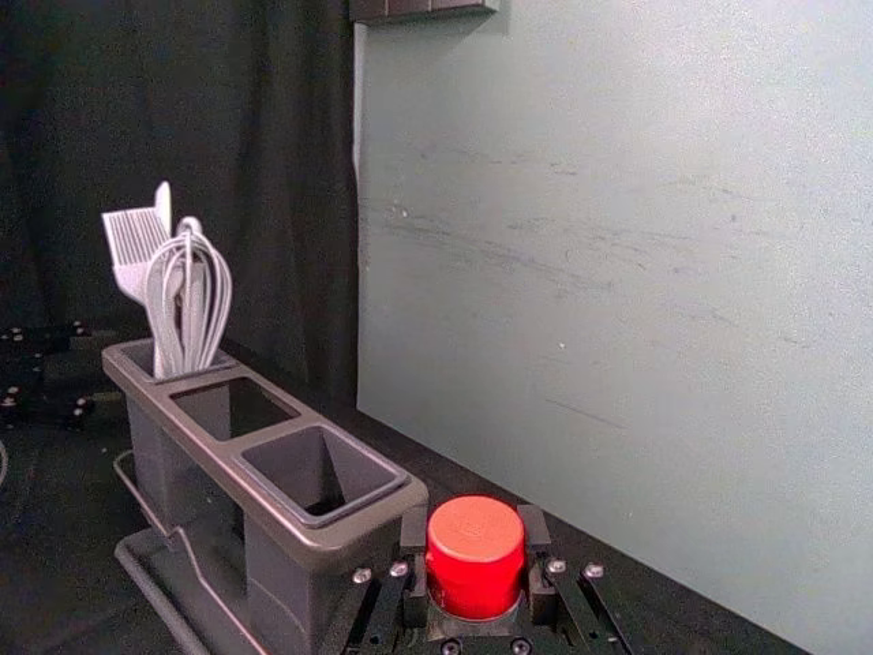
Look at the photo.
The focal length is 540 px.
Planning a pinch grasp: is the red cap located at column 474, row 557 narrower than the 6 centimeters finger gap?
yes
